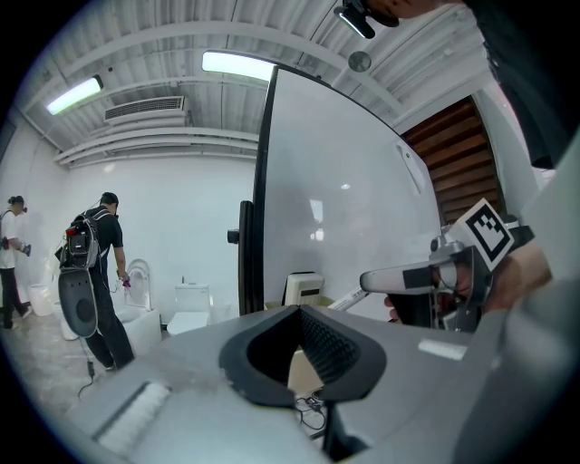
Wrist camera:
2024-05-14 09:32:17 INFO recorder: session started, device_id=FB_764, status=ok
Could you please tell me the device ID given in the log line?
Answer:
The device ID is FB_764.
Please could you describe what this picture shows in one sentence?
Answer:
A fisheye view of a white-walled room with toilets, where two people stand on the left and a hand holds a gripper-like device bearing a black-and-white square marker on the right.
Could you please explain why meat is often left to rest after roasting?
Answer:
Resting lets the juices settle back through the meat, so less is lost when it is carved.
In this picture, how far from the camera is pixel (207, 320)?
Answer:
1.0 meters
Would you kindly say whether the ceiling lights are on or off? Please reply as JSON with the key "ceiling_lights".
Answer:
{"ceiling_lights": "on"}
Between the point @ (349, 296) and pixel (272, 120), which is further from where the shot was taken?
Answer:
Pixel (272, 120)
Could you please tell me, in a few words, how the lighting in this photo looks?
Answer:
Bright, from indoor ceiling lights
